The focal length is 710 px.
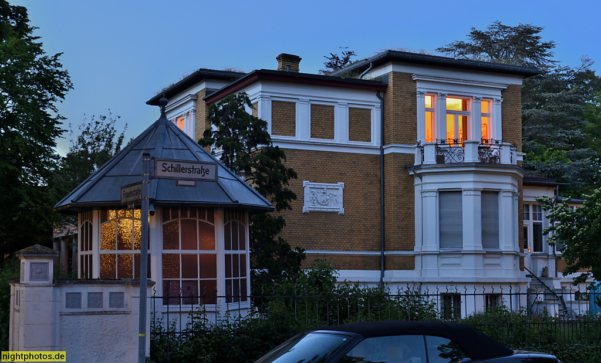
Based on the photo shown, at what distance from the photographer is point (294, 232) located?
2553 cm

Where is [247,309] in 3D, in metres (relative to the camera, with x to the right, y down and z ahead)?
(-1.07, 2.61, 14.45)

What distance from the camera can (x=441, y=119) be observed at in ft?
88.8

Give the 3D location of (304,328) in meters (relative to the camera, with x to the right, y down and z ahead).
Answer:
(0.07, 2.51, 12.13)

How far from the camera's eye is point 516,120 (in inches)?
1126

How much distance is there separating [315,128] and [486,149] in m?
6.44

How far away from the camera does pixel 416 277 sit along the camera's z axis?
2583 cm

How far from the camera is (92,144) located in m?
39.9

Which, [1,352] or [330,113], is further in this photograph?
[330,113]

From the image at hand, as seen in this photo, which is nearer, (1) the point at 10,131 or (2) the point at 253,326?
(2) the point at 253,326

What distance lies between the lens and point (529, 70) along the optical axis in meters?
28.4

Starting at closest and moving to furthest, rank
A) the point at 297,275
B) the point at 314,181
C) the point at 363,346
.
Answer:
the point at 363,346 < the point at 297,275 < the point at 314,181

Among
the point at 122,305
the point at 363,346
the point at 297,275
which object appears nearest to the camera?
the point at 363,346

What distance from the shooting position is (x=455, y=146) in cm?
2634

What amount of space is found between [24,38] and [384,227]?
56.9 ft

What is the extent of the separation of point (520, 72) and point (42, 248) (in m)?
22.9

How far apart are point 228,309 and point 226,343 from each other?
7.63 feet

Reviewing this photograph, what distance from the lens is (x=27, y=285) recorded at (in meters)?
9.84

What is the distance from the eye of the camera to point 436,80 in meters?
27.1

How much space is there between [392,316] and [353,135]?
1479cm

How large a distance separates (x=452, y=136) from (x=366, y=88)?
3918mm

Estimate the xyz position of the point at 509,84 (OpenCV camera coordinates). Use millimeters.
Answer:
(8396, -3897, 28484)

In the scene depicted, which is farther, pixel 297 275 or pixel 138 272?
pixel 297 275
